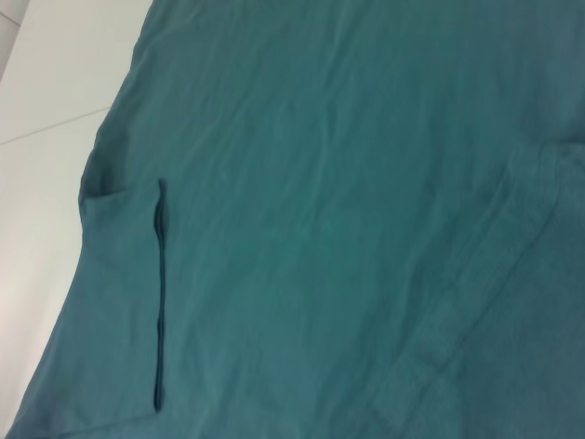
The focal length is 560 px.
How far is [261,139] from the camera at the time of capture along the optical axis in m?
0.41

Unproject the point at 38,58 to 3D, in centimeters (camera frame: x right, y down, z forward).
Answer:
(-33.5, -21.3, 75.5)

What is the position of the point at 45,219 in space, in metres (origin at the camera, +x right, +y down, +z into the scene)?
(-0.249, 0.001, 0.576)

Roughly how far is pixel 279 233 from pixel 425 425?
0.15 meters

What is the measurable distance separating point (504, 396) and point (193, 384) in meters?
0.19

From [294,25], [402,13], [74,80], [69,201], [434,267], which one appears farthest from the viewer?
[74,80]

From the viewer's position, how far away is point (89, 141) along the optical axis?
57.7 cm

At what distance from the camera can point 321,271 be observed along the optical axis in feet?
1.07

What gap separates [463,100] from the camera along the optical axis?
307 millimetres

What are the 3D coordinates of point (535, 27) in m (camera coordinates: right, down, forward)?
(0.127, -0.100, 0.296)

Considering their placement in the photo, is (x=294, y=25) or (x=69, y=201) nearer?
(x=294, y=25)

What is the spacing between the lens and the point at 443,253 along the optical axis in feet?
0.92

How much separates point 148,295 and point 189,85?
0.627 feet

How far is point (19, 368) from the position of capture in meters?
0.50

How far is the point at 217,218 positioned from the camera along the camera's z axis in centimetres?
40.2

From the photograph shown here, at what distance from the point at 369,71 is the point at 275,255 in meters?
0.13

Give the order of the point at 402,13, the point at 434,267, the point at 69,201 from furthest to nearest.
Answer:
the point at 69,201
the point at 402,13
the point at 434,267

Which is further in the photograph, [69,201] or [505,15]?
[69,201]

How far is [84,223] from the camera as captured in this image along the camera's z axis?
0.50 m

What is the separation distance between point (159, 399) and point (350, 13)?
0.29 metres

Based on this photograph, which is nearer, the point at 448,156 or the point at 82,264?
the point at 448,156

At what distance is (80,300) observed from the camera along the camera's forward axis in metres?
0.47
